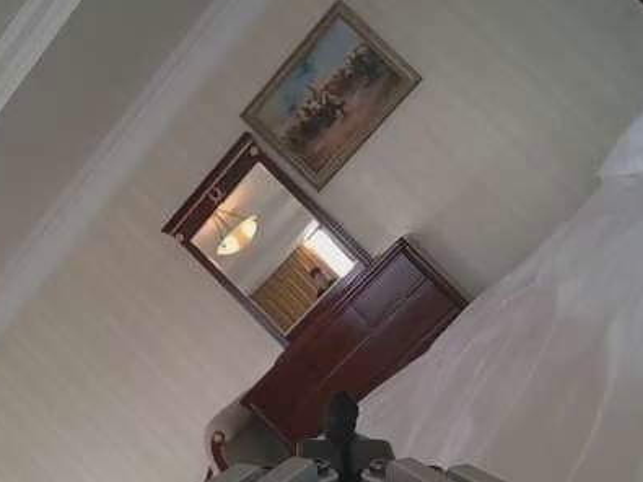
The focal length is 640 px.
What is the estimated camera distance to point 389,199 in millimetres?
3490

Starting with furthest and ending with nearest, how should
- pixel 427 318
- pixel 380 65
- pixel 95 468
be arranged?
pixel 95 468 > pixel 380 65 > pixel 427 318

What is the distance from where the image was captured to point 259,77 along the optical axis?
11.811ft

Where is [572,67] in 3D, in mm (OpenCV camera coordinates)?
(1246, -856, 3279)

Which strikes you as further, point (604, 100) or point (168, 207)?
point (168, 207)

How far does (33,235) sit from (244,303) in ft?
4.518

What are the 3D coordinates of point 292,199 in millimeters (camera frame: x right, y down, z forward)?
(-162, -224, 3568)

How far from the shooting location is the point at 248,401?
3212 millimetres

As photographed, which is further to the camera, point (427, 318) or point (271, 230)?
point (271, 230)

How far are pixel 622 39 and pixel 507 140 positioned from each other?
70.5 centimetres

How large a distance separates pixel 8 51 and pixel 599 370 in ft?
9.331

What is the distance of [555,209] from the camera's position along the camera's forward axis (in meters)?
3.320

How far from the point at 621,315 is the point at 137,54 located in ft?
10.437

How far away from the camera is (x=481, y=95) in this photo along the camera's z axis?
132.82 inches

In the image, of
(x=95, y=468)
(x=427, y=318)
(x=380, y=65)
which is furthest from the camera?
(x=95, y=468)

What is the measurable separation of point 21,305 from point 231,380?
144.3cm

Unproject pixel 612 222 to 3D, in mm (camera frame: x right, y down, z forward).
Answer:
(413, -25, 916)

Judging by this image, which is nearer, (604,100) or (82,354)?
(604,100)

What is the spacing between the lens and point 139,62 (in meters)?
3.425

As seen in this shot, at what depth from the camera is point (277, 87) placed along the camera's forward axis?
3.570 m

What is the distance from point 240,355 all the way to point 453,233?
1398 mm

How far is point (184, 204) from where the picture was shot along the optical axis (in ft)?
11.932

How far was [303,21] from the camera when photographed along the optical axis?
11.602 feet
